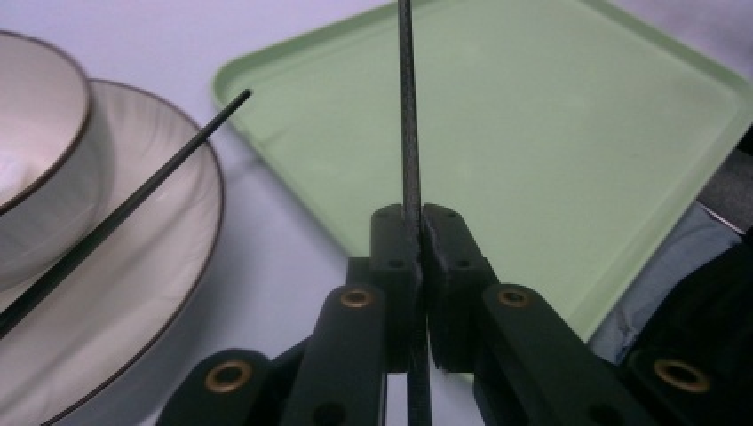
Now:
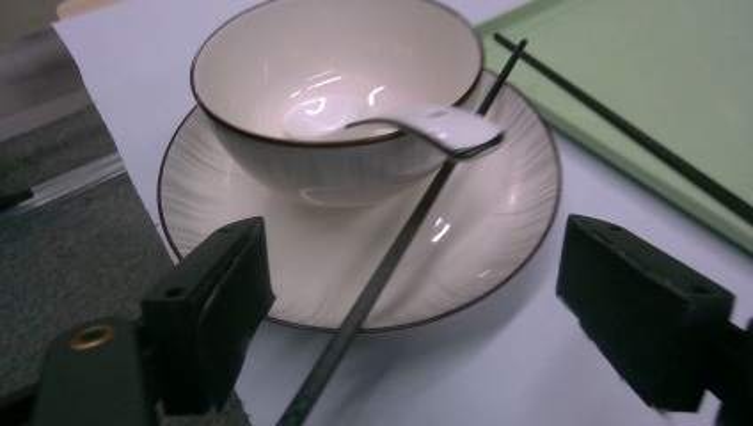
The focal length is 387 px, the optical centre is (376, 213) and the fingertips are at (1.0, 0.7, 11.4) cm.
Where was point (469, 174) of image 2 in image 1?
[155, 245]
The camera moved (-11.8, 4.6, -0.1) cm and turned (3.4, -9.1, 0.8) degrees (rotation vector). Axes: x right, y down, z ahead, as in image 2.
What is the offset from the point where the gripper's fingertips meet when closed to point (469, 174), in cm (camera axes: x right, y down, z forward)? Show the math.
In image 1: (155, 245)
Lens distortion: small
Corrected for the turn = (155, 245) rotated by (-3.4, 9.1, -0.8) degrees = (230, 268)
Parallax in x = 230 - 469 = -239 px
Pixels from centre = 230 - 376 = -146 px
Depth = (focal length * move right - pixels from centre * move ahead) / parallax = (387 * (-11.8) - (-146) * (-0.1)) / (-239) = (-4566.6 - 14.6) / (-239) = -4581.2 / (-239) = 19.2 cm
Right of the camera = (x - centre x) * depth / focal length = (469 - 376) * 19.2 / 387 = 4.6 cm
Down from the camera = (y - centre y) * depth / focal length = (174 - 213) * 19.2 / 387 = -1.9 cm
Offset = (right, down, depth) - fingertips = (4.6, -1.9, 19.2) - (1.0, 0.7, 11.4) = (3.6, -2.6, 7.8) cm
Between the fingers? no
